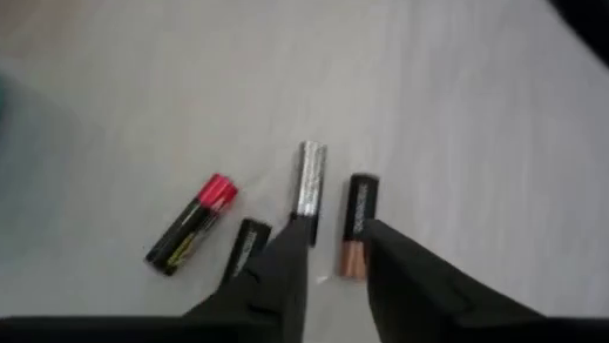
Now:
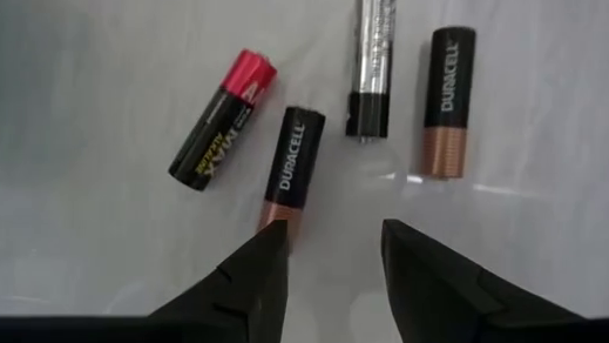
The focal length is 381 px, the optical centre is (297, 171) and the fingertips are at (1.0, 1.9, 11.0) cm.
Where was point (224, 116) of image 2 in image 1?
[196, 221]
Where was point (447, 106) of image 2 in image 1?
[358, 227]
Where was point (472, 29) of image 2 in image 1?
[377, 178]
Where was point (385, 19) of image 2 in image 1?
[318, 164]
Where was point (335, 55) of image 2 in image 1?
[281, 183]
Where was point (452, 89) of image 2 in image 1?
[361, 216]
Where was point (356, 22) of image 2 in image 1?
[298, 163]
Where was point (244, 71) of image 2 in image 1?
[215, 189]
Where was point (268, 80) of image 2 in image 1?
[231, 197]
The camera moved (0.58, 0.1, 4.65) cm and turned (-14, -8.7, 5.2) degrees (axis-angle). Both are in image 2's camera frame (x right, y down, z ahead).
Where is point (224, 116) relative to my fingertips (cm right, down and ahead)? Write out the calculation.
Match in image 1: (196, 221)
Lens distortion: small
Corrected for the turn = (196, 221) rotated by (14, 8.7, -5.2) degrees = (257, 133)
Disparity in x = 257 − 224 = 33 px
Pixels from centre = 257 − 297 = -40 px
Depth = (focal length × move right − pixels from centre × move ahead) ÷ disparity = (381 × 0.58 − (-40) × 4.65) ÷ 33 = (220.98 − (-186)) ÷ 33 = 406.98 ÷ 33 = 12.3 cm
Right of the camera = (x − centre x) × depth ÷ focal length = (224 − 297) × 12.3 ÷ 381 = -2.4 cm
Down from the camera = (y − centre y) × depth ÷ focal length = (116 − 171) × 12.3 ÷ 381 = -1.8 cm
From the fingertips = (right, down, depth) − fingertips = (-2.4, -1.8, 12.3) − (1.0, 1.9, 11.0) = (-3.4, -3.7, 1.3) cm
Between the fingers? no
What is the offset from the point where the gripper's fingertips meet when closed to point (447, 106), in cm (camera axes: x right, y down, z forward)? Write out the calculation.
Match in image 1: (358, 227)
Lens distortion: small
Corrected for the turn = (358, 227) rotated by (14, 8.7, -5.2) degrees = (420, 125)
Disparity in x = 420 − 447 = -27 px
Pixels from centre = 420 − 297 = 123 px
Depth = (focal length × move right − pixels from centre × move ahead) ÷ disparity = (381 × 0.58 − 123 × 4.65) ÷ (-27) = (220.98 − 571.95) ÷ (-27) = -350.97 ÷ (-27) = 13.0 cm
Right of the camera = (x − centre x) × depth ÷ focal length = (447 − 297) × 13.0 ÷ 381 = 5.1 cm
Down from the camera = (y − centre y) × depth ÷ focal length = (106 − 171) × 13.0 ÷ 381 = -2.2 cm
From the fingertips = (right, down, depth) − fingertips = (5.1, -2.2, 13.0) − (1.0, 1.9, 11.0) = (4.1, -4.1, 2.0) cm
Between the fingers? no
